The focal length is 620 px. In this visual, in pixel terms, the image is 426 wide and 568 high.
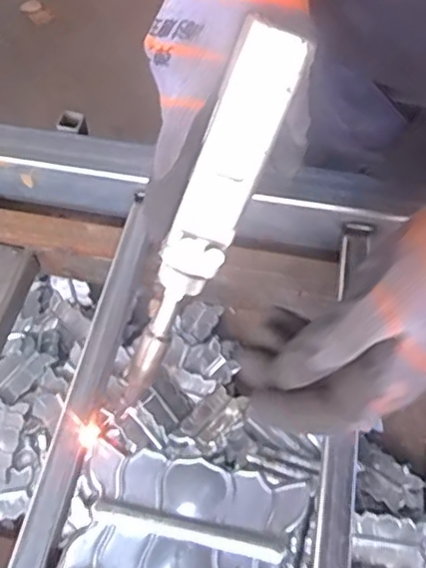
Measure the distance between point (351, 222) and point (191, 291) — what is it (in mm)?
177

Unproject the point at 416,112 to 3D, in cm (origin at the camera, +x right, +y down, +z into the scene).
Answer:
(14.2, -12.1, 42.4)

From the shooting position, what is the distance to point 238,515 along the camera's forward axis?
1.257 ft

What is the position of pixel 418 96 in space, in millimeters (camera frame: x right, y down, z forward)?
(124, -114, 364)

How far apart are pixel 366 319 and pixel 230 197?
92 millimetres

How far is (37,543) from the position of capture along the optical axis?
378mm

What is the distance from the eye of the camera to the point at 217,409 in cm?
118.0

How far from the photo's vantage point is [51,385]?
1.202m

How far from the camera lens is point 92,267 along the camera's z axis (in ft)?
1.734

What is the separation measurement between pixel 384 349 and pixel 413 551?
90.8 centimetres

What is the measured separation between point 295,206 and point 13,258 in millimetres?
236

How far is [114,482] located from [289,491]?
10.5cm

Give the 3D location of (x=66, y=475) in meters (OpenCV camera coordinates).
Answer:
(-0.088, 0.112, 0.394)

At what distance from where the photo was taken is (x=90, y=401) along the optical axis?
413mm

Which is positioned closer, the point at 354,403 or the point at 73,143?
the point at 354,403

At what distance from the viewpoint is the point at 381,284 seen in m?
0.317

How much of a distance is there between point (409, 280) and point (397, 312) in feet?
0.058

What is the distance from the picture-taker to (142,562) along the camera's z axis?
0.372 m

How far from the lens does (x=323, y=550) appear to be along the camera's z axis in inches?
14.61

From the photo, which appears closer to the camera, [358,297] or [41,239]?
[358,297]
